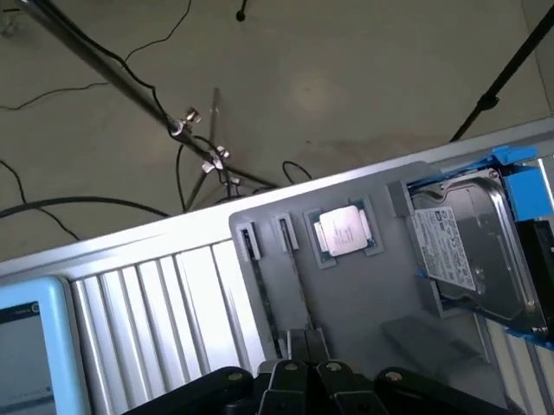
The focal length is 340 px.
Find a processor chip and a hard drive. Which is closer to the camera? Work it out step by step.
Processor chip: pixel (345, 232), depth ≈ 32.0 cm
Hard drive: pixel (464, 251), depth ≈ 23.4 cm
Compare the depths: 23.4 < 32.0
Answer: hard drive
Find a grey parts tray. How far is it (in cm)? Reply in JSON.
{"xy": [380, 299], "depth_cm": 33.0}
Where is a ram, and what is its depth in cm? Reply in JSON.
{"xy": [299, 286], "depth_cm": 33.0}
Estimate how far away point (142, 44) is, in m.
1.242
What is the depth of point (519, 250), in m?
0.186
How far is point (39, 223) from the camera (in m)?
1.206
